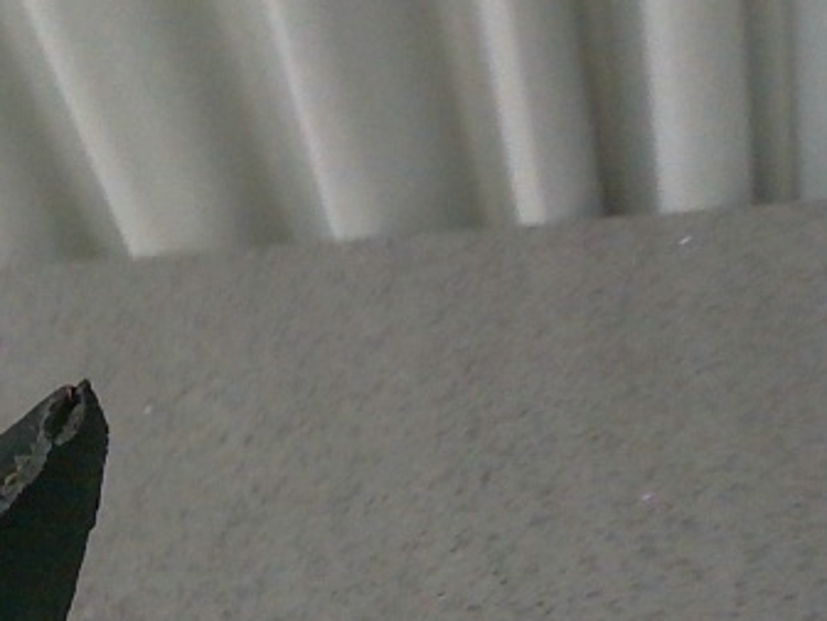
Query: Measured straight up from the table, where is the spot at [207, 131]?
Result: 2.9 in.
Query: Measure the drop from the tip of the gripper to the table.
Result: 9.7 in.
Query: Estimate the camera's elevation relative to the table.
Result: 12.4 in.
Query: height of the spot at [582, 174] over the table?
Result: 0.8 in.
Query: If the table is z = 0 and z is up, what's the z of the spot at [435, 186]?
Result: 0.6 in.
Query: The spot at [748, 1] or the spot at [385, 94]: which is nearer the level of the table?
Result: The spot at [385, 94].
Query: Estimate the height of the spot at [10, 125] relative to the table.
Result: 3.7 in.
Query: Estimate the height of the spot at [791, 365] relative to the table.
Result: 0.0 in.
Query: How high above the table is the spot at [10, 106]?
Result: 4.2 in.
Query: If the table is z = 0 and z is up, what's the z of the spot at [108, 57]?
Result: 5.5 in.
